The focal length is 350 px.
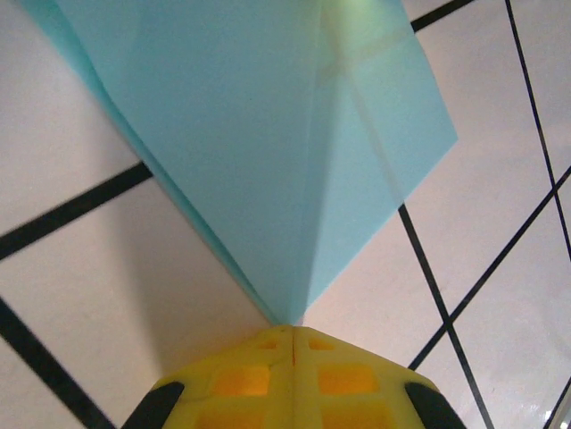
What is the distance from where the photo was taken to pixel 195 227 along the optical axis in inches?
3.22

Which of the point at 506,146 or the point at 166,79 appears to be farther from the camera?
the point at 506,146

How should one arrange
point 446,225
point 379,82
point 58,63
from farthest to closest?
point 446,225 → point 379,82 → point 58,63

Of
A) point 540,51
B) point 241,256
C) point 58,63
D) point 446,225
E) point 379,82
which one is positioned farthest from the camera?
point 540,51

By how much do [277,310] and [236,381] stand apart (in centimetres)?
2.4

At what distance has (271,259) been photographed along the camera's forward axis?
0.092 m

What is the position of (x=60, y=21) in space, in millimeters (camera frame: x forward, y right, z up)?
(67, -43, 37)

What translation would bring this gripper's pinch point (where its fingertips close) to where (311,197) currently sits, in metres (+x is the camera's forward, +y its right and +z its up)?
(0.005, 0.006, 0.039)

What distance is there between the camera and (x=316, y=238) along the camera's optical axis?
0.327 ft

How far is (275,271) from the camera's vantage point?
0.093m

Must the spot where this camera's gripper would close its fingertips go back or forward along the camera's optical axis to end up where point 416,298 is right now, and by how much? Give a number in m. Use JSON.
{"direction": "forward", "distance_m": 0.029}

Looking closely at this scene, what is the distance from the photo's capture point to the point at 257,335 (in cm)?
8.6

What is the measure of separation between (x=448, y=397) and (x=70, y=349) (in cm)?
13.1

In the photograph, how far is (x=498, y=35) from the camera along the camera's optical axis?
0.474ft

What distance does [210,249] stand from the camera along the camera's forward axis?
0.274ft

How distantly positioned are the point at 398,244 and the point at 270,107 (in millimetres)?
62

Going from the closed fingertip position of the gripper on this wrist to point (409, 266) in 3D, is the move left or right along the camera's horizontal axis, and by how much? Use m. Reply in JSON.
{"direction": "right", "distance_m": 0.042}

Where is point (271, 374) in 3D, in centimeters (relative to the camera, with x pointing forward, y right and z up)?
(6.8, -0.2, -3.1)

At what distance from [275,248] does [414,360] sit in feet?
0.233

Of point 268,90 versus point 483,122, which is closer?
point 268,90

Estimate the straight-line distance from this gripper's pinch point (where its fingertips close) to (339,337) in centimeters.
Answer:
1.9

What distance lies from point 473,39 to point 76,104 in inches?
5.51

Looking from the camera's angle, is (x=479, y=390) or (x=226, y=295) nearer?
(x=226, y=295)

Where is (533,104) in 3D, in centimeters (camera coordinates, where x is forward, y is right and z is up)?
(16.1, 11.5, 5.2)

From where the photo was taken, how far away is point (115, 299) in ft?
0.241

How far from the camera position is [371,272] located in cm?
11.1
